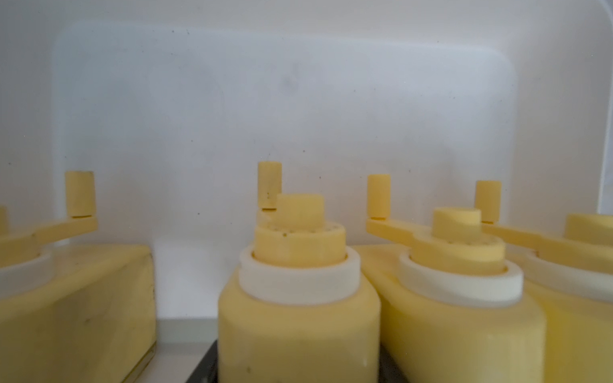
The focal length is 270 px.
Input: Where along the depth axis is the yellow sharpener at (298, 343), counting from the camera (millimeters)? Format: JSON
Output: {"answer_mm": 58}
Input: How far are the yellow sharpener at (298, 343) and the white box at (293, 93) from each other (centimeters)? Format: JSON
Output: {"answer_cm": 11.9}
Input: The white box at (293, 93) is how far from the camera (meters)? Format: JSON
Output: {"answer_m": 0.146}
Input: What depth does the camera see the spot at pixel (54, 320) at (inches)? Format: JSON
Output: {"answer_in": 3.1}
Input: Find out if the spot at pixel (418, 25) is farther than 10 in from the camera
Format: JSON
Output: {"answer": false}
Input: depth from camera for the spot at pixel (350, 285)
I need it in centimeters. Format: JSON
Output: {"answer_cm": 6.9}
